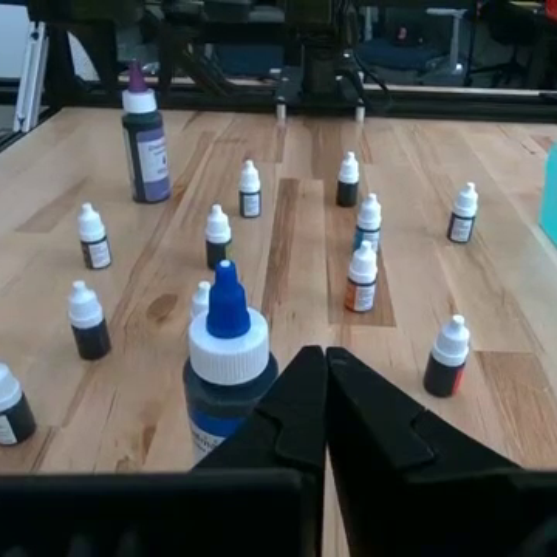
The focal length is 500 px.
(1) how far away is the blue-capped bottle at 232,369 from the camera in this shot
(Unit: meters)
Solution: 0.167 m
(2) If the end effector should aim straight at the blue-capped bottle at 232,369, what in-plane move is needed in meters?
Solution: 0.027 m left, 0.030 m down
